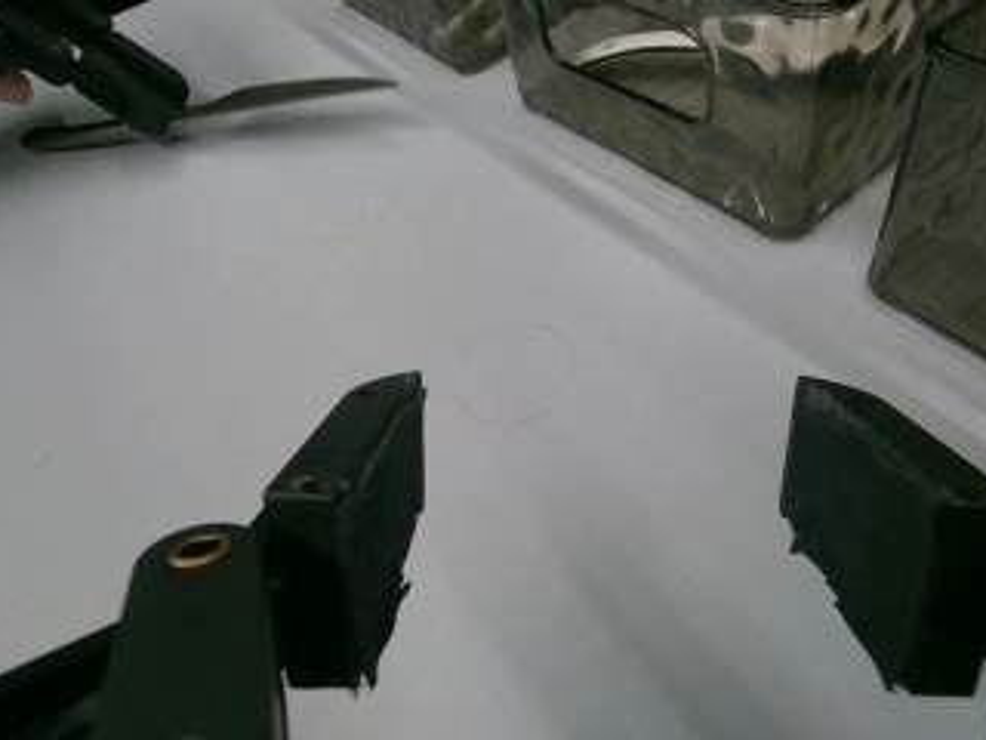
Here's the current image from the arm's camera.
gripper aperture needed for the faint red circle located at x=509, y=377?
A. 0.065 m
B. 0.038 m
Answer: B
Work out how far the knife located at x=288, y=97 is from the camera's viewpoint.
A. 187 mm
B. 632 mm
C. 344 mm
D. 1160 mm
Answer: C
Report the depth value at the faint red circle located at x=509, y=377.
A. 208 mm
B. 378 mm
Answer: A
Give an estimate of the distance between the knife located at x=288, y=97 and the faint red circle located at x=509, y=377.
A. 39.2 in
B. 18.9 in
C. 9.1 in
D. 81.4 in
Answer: C
